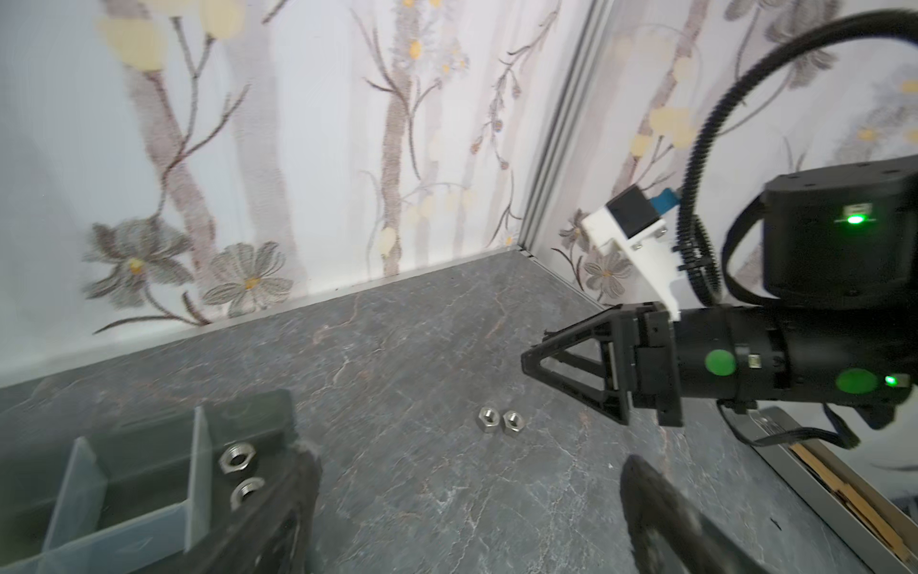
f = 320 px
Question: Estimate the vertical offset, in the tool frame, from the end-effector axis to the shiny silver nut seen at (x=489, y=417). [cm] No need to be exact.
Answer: Down 21 centimetres

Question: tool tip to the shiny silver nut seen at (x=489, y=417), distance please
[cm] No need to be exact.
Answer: Approximately 29 centimetres

